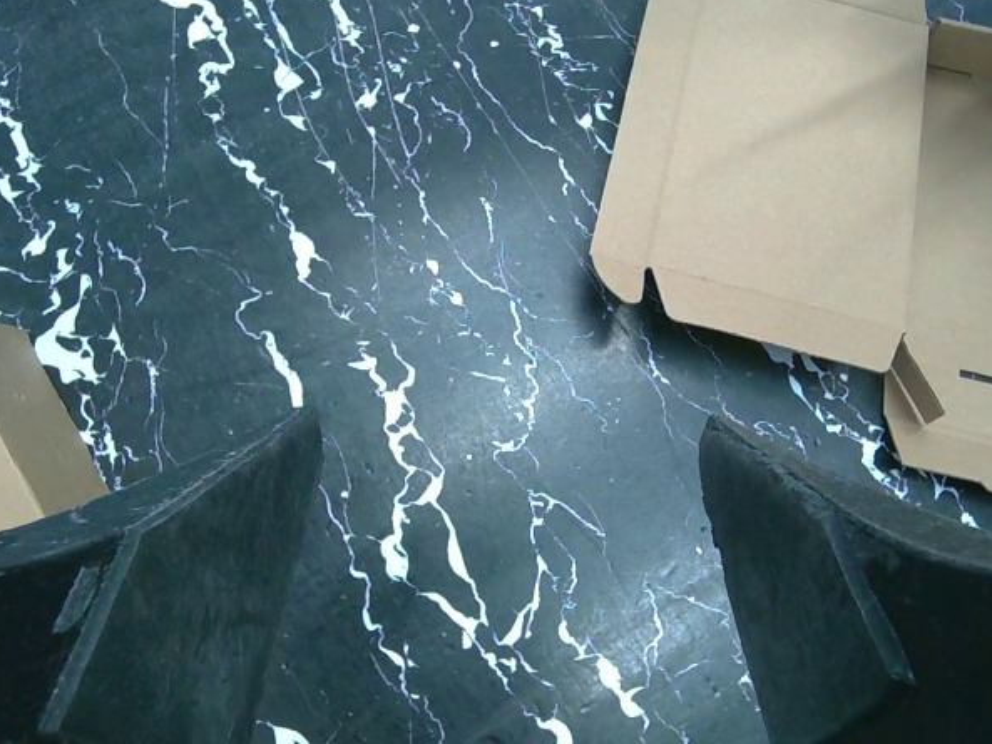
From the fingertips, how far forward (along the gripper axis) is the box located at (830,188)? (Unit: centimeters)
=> 20.0 cm
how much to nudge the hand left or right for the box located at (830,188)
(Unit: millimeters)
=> right 164 mm
